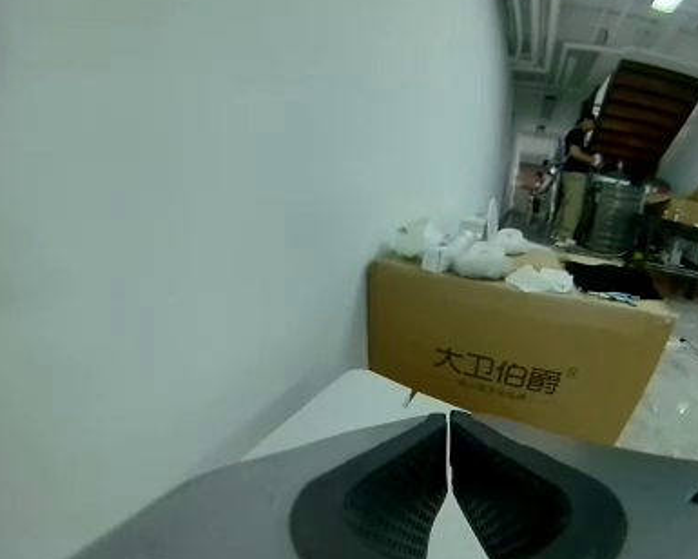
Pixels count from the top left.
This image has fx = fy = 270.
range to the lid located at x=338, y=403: 46.8 cm
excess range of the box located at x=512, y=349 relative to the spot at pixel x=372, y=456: 48.6 cm
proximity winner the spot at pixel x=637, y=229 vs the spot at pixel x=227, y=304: the spot at pixel x=227, y=304
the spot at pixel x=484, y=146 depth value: 184.4 cm
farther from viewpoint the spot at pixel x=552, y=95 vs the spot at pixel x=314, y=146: the spot at pixel x=552, y=95
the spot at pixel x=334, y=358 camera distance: 69.8 cm
